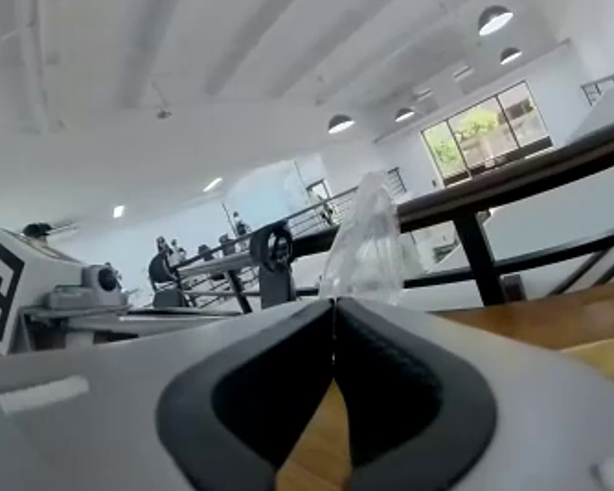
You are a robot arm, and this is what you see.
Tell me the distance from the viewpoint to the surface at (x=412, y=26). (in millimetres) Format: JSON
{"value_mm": 4020}
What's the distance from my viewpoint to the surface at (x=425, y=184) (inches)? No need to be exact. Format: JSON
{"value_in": 253}
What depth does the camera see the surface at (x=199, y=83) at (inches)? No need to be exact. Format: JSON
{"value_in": 167}
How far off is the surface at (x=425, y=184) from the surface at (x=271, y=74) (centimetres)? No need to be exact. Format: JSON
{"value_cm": 448}
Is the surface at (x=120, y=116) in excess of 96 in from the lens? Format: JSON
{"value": true}
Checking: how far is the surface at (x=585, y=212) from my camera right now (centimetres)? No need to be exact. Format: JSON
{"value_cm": 128}
